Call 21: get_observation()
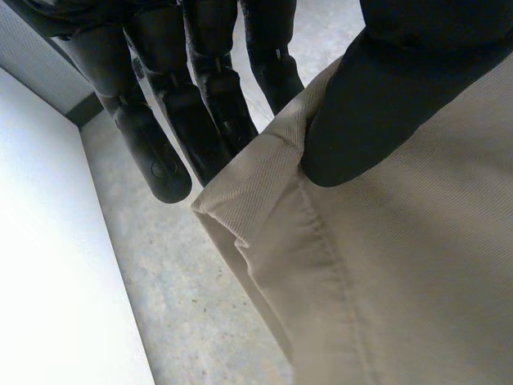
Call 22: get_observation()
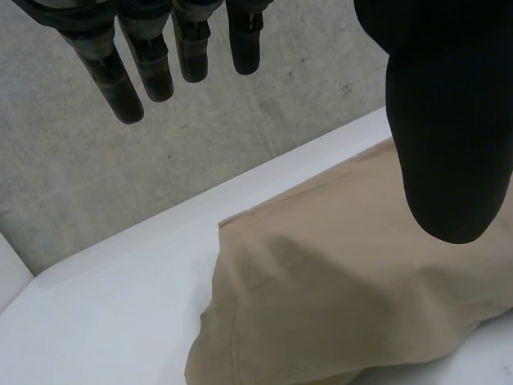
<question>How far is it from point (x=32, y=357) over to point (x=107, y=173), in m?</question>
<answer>0.388 m</answer>
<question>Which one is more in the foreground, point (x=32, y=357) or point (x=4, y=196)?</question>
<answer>point (x=32, y=357)</answer>
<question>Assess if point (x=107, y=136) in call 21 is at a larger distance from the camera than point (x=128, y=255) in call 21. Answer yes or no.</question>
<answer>yes</answer>
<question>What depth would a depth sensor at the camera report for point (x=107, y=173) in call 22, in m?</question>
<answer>0.653 m</answer>
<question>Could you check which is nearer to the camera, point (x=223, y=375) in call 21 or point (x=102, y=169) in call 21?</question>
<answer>point (x=223, y=375) in call 21</answer>
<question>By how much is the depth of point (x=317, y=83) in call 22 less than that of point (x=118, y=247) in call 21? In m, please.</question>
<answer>0.161 m</answer>
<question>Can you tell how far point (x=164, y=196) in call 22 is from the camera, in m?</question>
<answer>0.689 m</answer>
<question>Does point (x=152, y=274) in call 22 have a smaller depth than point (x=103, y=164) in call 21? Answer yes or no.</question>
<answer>yes</answer>
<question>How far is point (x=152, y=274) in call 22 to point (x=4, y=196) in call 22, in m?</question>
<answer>0.429 m</answer>
